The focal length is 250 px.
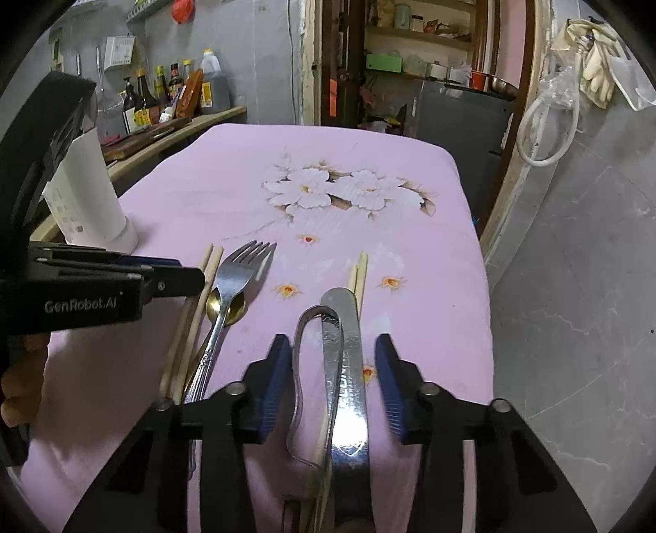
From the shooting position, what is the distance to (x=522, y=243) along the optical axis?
72.4cm

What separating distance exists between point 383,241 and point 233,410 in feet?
0.534

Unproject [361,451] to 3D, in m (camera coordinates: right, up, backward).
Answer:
(0.014, -0.078, -0.093)

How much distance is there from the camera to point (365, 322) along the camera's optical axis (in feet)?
0.471

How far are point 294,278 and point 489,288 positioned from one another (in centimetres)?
104.6

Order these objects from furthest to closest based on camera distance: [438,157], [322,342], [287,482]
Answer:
1. [438,157]
2. [322,342]
3. [287,482]

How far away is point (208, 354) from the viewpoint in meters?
0.126

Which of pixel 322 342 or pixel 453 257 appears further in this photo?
pixel 453 257

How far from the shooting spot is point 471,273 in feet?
0.579

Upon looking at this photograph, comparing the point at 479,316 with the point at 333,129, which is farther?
the point at 333,129

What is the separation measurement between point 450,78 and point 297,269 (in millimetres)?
1934

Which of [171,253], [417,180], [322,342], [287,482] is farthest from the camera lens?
[417,180]

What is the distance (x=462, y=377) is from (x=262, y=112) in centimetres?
91.3

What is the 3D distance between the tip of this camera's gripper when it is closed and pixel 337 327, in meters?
0.013

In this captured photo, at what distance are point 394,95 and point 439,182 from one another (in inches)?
69.61

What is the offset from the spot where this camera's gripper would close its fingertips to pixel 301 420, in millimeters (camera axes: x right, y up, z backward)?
(-14, -33, 23)

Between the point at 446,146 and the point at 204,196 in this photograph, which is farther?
the point at 446,146

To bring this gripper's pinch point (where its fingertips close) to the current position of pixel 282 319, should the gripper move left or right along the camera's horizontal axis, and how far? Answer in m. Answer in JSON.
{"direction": "left", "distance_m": 0.029}

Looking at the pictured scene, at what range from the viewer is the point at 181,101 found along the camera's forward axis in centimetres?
58.2

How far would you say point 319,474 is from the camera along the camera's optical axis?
3.46 inches

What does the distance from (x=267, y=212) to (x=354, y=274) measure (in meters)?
0.109

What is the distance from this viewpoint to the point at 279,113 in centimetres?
70.7

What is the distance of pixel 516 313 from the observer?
0.684 metres

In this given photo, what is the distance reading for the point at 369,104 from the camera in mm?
1462

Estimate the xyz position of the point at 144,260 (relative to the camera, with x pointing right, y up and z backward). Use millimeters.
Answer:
(-118, 10, -129)

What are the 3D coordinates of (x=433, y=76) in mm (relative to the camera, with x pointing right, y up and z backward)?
(737, 1422, -1252)

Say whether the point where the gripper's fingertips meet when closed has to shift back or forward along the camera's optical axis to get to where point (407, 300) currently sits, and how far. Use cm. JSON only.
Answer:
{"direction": "forward", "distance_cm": 2.5}
